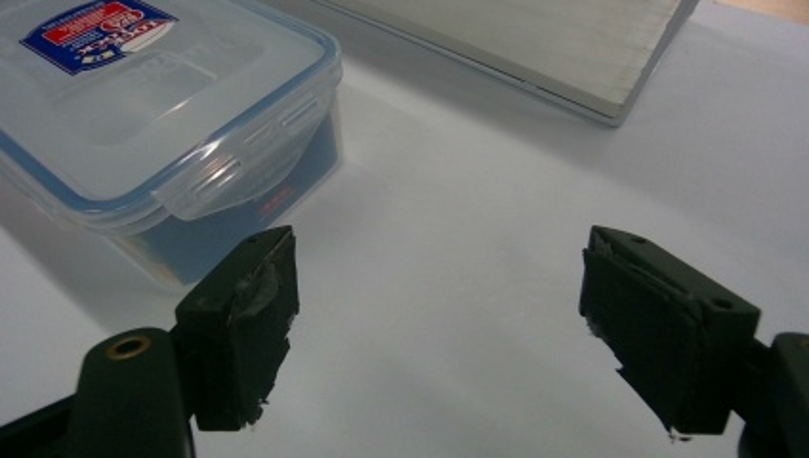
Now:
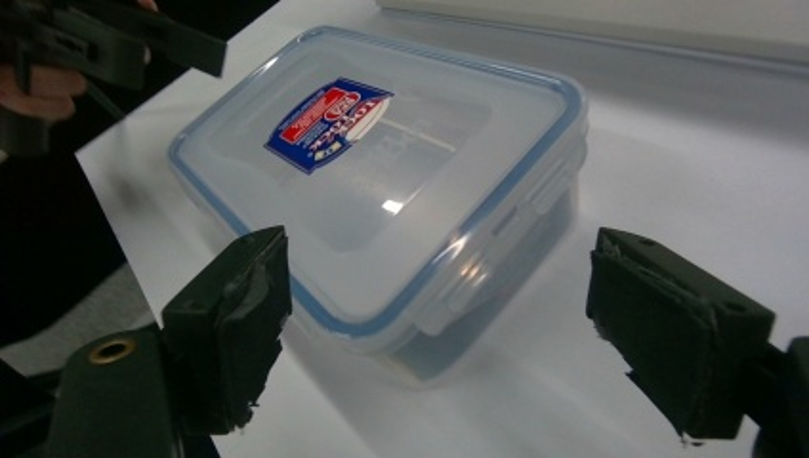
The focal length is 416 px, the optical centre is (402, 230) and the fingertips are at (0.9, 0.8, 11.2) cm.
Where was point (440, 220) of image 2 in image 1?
[195, 130]
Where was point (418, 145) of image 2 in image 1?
[185, 69]
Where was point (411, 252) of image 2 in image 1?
[165, 150]
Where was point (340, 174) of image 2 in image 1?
[107, 80]
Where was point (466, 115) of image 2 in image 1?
[236, 50]
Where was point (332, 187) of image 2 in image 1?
[96, 90]
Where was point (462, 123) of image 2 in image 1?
[231, 56]
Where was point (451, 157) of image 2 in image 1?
[212, 83]
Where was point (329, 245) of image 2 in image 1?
[83, 139]
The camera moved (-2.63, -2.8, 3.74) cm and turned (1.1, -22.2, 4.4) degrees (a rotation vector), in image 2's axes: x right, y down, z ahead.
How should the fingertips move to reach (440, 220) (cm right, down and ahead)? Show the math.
In image 1: (195, 130)
Lens distortion: small
With the camera's turn undone = (195, 130) rotated by (-1.1, 22.2, -4.4) degrees = (366, 157)
Parallax in x = 366 - 440 = -74 px
Pixels from centre = 366 - 402 = -36 px
Depth = (focal length * move right - pixels from centre * move ahead) / parallax = (416 * (-2.63) - (-36) * 3.74) / (-74) = (-1094.08 - (-134.64)) / (-74) = -959.44 / (-74) = 13.0 cm
Right of the camera = (x - centre x) * depth / focal length = (440 - 402) * 13.0 / 416 = 1.2 cm
Down from the camera = (y - centre y) * depth / focal length = (220 - 230) * 13.0 / 416 = -0.3 cm
From the fingertips = (right, down, depth) - fingertips = (1.2, -0.3, 13.0) - (0.9, 0.8, 11.2) = (0.3, -1.1, 1.8) cm
Between the fingers? no
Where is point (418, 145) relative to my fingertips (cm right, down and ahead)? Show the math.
In image 1: (185, 69)
Lens distortion: small
With the camera's turn undone = (185, 69) rotated by (-1.1, 22.2, -4.4) degrees = (354, 105)
Parallax in x = 354 - 418 = -64 px
Pixels from centre = 354 - 402 = -48 px
Depth = (focal length * move right - pixels from centre * move ahead) / parallax = (416 * (-2.63) - (-48) * 3.74) / (-64) = (-1094.08 - (-179.52)) / (-64) = -914.56 / (-64) = 14.3 cm
Right of the camera = (x - centre x) * depth / focal length = (418 - 402) * 14.3 / 416 = 0.6 cm
Down from the camera = (y - centre y) * depth / focal length = (145 - 230) * 14.3 / 416 = -2.9 cm
From the fingertips = (right, down, depth) - fingertips = (0.6, -2.9, 14.3) - (0.9, 0.8, 11.2) = (-0.3, -3.7, 3.1) cm
Between the fingers? no
